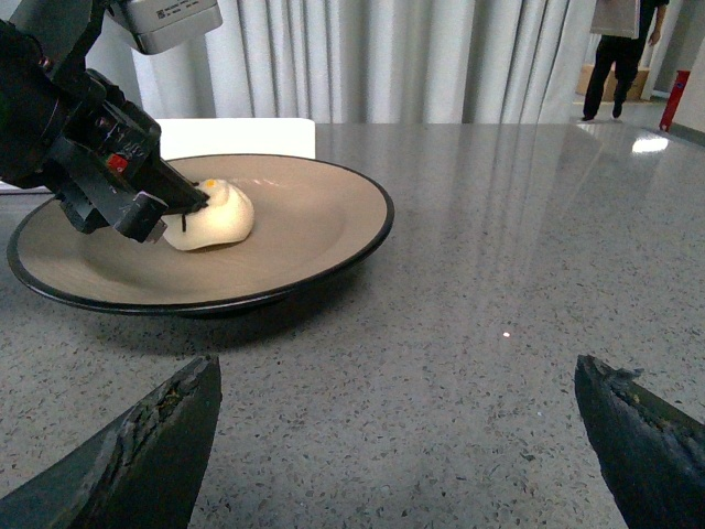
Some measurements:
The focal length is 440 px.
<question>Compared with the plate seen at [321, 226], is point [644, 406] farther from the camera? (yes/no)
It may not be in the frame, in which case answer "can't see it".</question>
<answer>No</answer>
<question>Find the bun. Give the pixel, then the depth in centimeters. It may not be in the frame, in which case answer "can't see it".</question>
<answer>[215, 216], 26 cm</answer>
